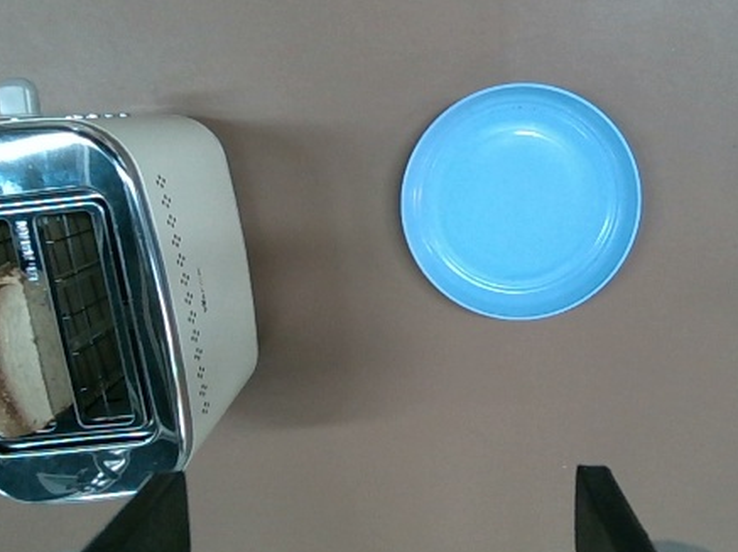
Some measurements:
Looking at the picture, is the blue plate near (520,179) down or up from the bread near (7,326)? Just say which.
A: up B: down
A: up
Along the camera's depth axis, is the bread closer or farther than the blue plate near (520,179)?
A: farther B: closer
B: closer
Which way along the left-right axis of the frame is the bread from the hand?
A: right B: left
B: left
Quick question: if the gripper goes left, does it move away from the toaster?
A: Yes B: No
B: No
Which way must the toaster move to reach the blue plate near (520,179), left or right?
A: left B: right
B: right
